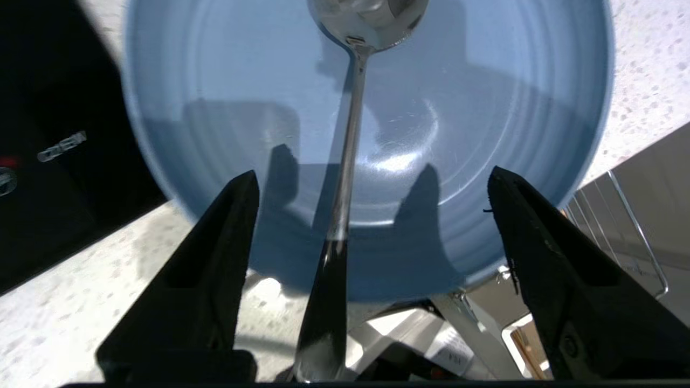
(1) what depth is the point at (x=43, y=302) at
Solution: I'd say 18.2 centimeters.
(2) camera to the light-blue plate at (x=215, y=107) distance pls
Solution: About 16.5 centimeters from the camera.
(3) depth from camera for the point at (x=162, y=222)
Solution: Around 17.6 centimeters.
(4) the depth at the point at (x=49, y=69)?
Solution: Estimated at 16.6 centimeters.
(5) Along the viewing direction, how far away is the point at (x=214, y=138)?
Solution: Roughly 16.5 centimeters.
